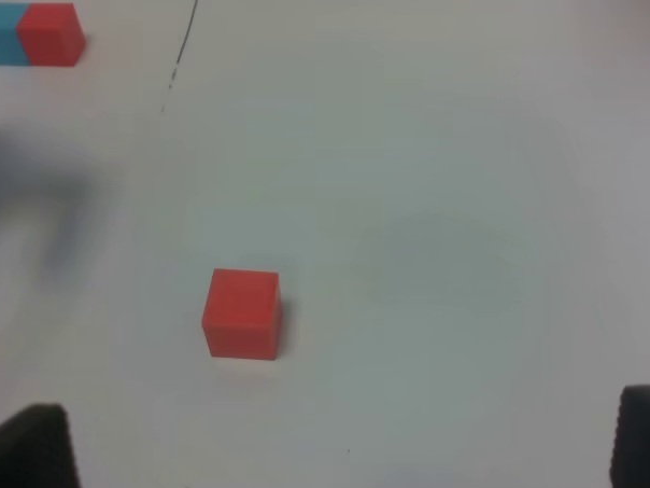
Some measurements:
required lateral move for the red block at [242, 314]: left
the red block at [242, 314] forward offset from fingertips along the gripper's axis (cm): 20.0
